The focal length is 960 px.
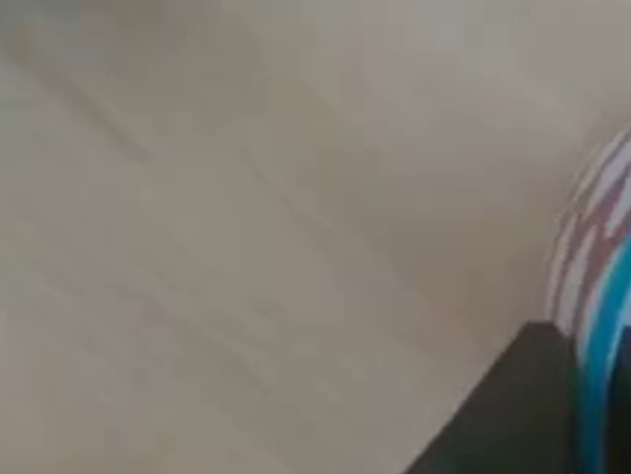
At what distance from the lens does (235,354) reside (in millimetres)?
262

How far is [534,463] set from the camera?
0.224 ft

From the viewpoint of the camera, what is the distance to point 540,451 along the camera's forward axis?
0.071 meters

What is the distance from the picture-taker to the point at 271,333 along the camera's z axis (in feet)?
0.843

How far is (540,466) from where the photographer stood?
0.069m
